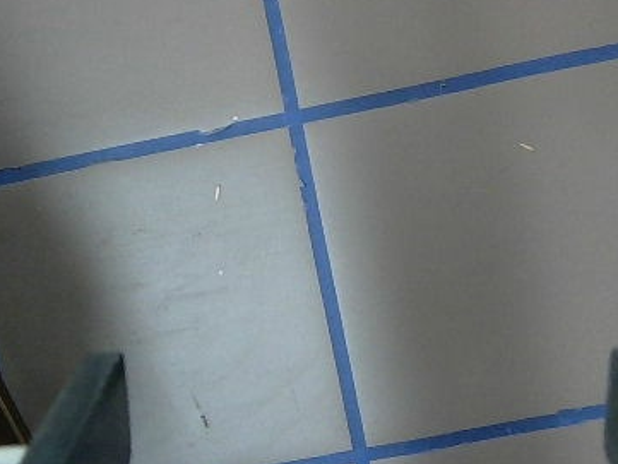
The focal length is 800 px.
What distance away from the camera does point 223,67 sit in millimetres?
512

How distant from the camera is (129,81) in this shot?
51.5 centimetres

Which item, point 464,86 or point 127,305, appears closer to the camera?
point 464,86

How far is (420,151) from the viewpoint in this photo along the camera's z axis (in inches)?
20.37

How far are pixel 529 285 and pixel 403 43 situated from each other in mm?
179

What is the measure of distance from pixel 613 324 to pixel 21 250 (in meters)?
0.40

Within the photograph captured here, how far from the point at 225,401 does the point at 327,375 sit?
72mm

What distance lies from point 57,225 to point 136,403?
0.433 feet

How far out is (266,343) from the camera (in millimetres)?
543

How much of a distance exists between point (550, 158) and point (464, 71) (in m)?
0.08

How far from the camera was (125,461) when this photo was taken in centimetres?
14.6

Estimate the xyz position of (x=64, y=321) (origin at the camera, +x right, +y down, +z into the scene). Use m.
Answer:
(-0.165, 0.060, 0.544)

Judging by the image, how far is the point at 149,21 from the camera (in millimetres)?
508

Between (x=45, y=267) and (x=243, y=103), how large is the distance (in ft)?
0.57

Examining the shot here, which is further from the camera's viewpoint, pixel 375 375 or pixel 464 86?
pixel 375 375

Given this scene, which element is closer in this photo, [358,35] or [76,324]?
[358,35]

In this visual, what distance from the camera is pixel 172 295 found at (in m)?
0.54

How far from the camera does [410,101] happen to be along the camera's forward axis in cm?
51.2

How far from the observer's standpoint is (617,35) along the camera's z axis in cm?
50.0

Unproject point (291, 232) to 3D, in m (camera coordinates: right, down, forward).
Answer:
(-0.011, 0.000, 0.529)

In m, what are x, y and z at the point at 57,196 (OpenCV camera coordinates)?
(-0.167, -0.024, 0.530)
